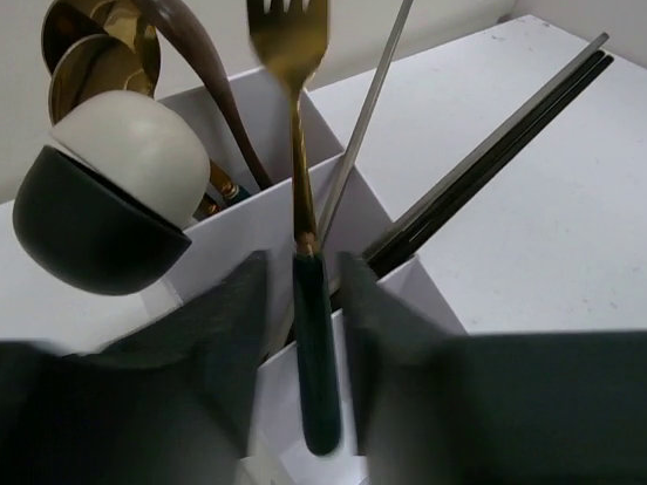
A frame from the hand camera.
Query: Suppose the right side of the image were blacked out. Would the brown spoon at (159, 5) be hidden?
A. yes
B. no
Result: B.
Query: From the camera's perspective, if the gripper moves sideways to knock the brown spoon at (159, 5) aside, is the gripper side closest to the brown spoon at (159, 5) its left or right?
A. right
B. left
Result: B.
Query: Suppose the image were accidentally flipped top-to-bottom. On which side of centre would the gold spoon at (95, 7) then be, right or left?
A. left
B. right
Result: A.
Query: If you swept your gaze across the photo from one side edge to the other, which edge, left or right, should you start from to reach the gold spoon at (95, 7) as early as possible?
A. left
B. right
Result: A.
